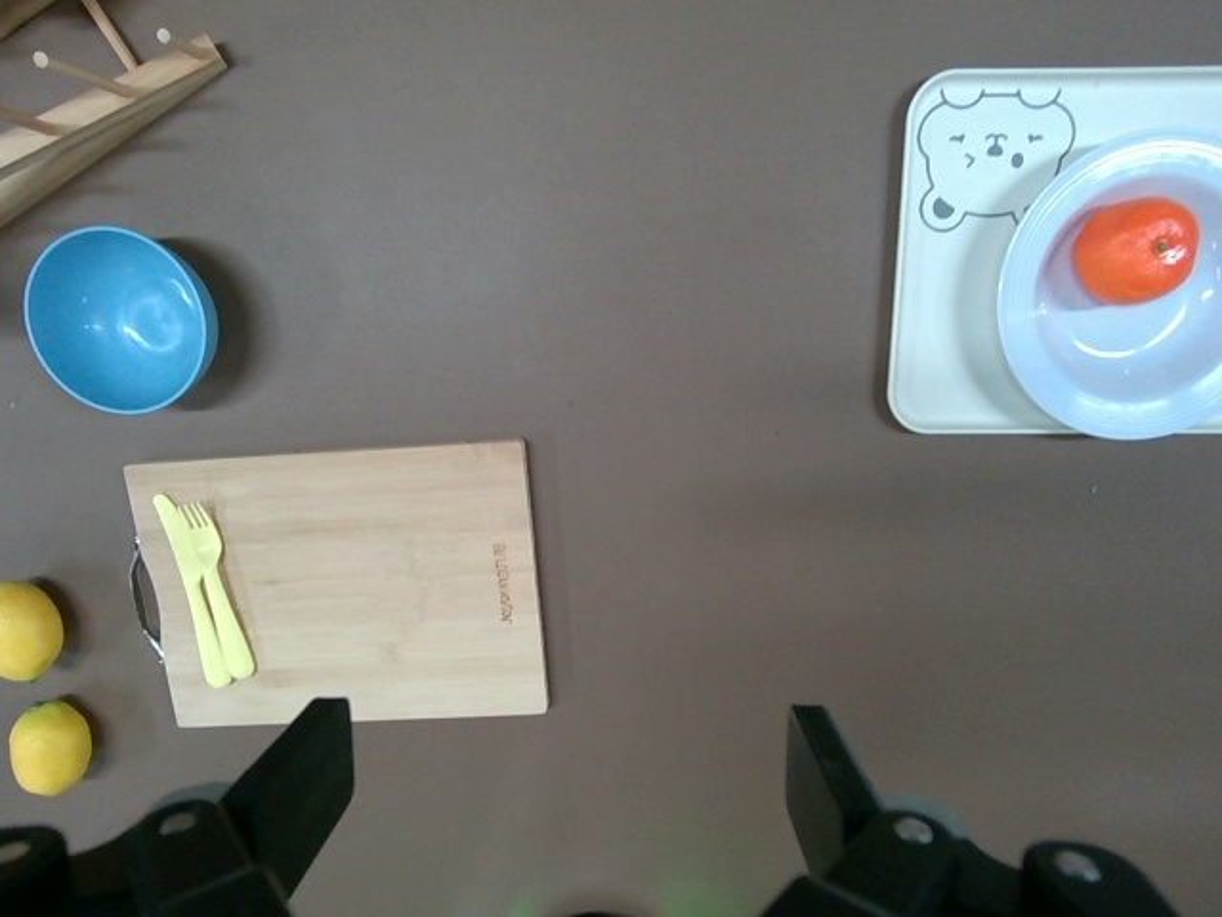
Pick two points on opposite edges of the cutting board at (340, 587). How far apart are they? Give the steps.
True size: about 32.5 cm
Edge pixels: (157, 599), (536, 576)
Apparent size = sqrt((536 - 157)^2 + (599 - 576)^2) = 380 px
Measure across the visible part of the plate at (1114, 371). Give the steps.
True size: about 21.9 cm
Edge pixels: (1109, 144), (1109, 436)
Apparent size = 436 - 144 = 292 px
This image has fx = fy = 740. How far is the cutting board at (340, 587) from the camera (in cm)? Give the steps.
Depth = focal length * true size / apparent size = 740 * 32.5 / 380 = 63.3 cm
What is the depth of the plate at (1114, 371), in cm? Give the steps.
Depth = focal length * true size / apparent size = 740 * 21.9 / 292 = 55.5 cm
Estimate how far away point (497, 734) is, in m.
0.655
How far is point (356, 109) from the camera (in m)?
0.552
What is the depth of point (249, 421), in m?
0.602
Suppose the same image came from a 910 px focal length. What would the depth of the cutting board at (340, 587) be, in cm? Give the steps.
Depth = focal length * true size / apparent size = 910 * 32.5 / 380 = 77.8 cm
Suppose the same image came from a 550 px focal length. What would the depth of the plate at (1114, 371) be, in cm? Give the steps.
Depth = focal length * true size / apparent size = 550 * 21.9 / 292 = 41.2 cm
